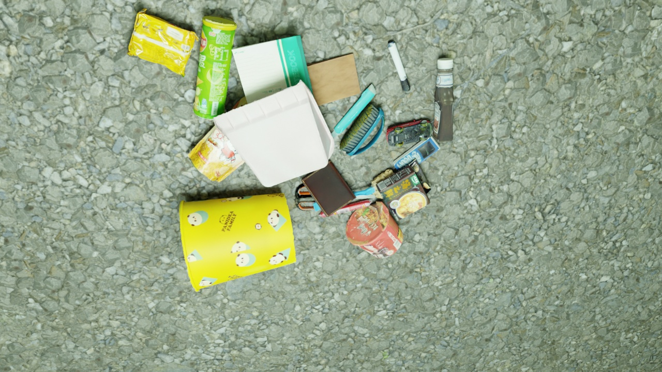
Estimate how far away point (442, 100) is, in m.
1.124
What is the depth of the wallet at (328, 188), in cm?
123.9
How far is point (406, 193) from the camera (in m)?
1.217
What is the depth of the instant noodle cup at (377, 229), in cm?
130.4
